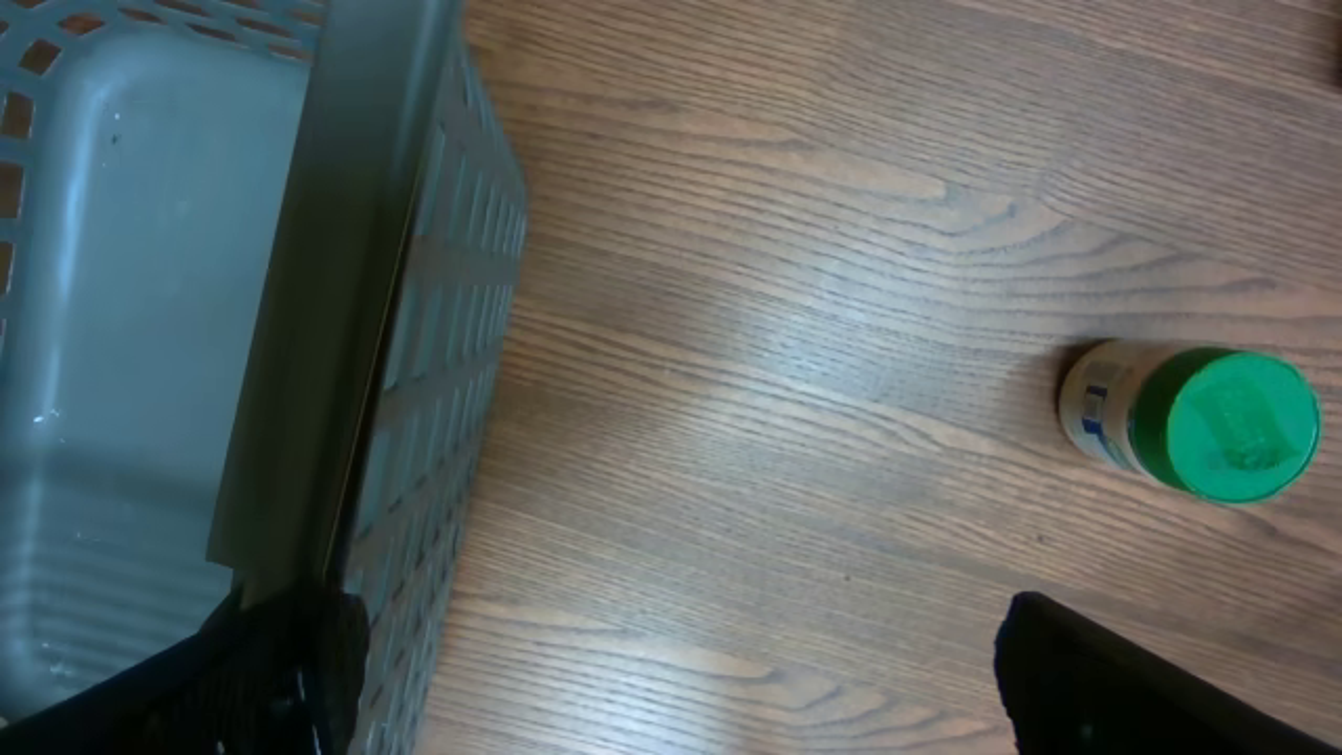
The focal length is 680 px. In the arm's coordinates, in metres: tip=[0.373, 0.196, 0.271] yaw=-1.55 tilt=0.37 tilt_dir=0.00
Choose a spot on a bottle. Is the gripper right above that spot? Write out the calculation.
Bottle: at (1192, 420)
Going straight down, the gripper lands at: (669, 396)
Error right in the image ≈ 0.221 m
Error up in the image ≈ 0.001 m
Image right, in the arm's axes = (cos(yaw), sin(yaw)) = (cos(-1.55), sin(-1.55)) = (0.021, -1.000)
Image up, in the arm's axes = (-sin(yaw), cos(yaw)) = (1.000, 0.021)
Move = error right × image right + error up × image up = 0.221 × (0.021, -1.000) + 0.001 × (1.000, 0.021) = (0.006, -0.221) m
Goal = tip + move = (0.373, 0.196) + (0.006, -0.221) = (0.379, -0.025) m
Distance to move = √(0.006² + (-0.221)²) = 0.221 m
Lined up (within 0.02 m)? 0.221 ≥ 0.02, so no
